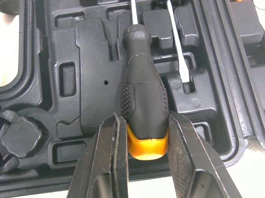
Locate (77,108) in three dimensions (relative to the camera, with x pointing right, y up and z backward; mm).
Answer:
(-42, -7, -125)

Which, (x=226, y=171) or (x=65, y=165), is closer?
(x=226, y=171)

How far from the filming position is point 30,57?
4.83 inches

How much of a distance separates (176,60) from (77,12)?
102 millimetres

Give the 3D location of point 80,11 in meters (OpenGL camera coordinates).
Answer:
(-0.047, 0.082, -0.150)

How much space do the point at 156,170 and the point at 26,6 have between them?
15.7 cm

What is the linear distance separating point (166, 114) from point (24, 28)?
0.126 m

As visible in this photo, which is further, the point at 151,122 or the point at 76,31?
the point at 76,31

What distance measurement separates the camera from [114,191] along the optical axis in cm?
5.6

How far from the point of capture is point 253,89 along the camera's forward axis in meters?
0.104

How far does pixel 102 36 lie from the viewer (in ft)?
0.435

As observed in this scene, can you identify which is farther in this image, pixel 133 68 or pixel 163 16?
pixel 163 16

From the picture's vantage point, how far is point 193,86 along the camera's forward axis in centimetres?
11.8

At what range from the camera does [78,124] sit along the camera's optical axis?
0.390 ft

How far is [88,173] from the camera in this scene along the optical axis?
0.056 metres

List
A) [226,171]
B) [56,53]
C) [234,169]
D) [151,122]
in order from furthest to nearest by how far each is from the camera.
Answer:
1. [56,53]
2. [234,169]
3. [151,122]
4. [226,171]

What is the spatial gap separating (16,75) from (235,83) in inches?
5.97

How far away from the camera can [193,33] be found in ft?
0.412

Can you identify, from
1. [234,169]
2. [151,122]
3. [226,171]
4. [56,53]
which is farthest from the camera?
[56,53]

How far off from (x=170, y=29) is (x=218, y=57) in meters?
0.041

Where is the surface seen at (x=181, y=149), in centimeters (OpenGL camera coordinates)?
(2.0, -2.1, -6.7)

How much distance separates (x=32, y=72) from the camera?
0.121m

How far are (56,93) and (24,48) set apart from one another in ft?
0.132
